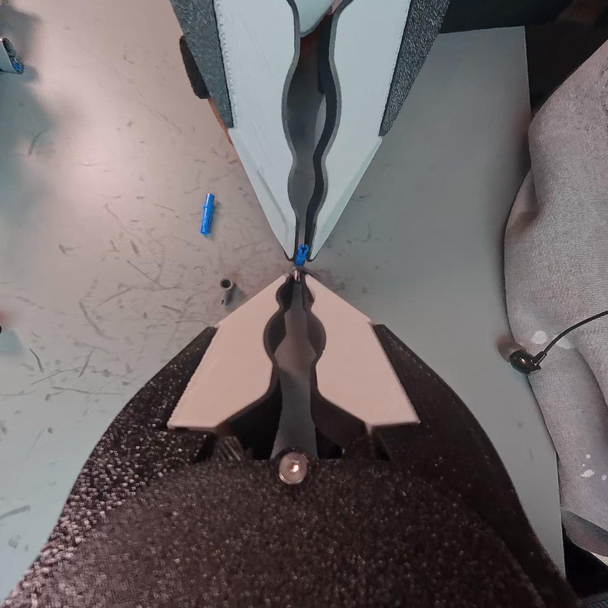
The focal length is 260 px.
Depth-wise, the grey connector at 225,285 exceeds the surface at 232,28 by 6.8 centimetres.
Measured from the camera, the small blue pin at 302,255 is 13.7 centimetres away.
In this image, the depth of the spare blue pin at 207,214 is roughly 15.0 centimetres.
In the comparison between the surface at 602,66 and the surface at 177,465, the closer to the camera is the surface at 177,465.
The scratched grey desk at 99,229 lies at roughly 14.7 centimetres from the camera.
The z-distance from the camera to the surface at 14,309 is 13.8 centimetres.
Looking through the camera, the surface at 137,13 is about 16.4 centimetres away.
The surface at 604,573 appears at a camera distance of 22.3 centimetres.
